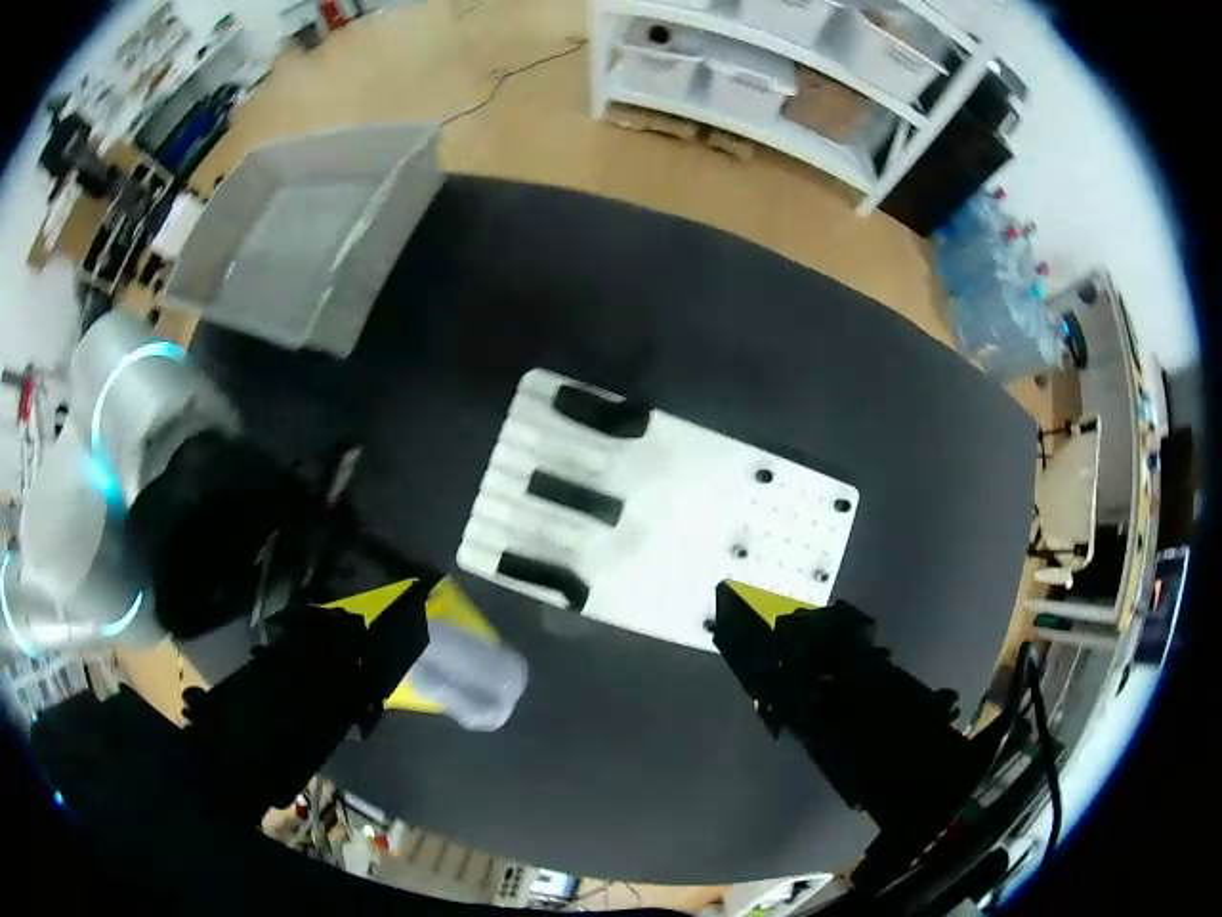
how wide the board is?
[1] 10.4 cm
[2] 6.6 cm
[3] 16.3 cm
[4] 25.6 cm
[3] 16.3 cm
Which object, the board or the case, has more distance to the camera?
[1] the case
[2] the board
[2] the board
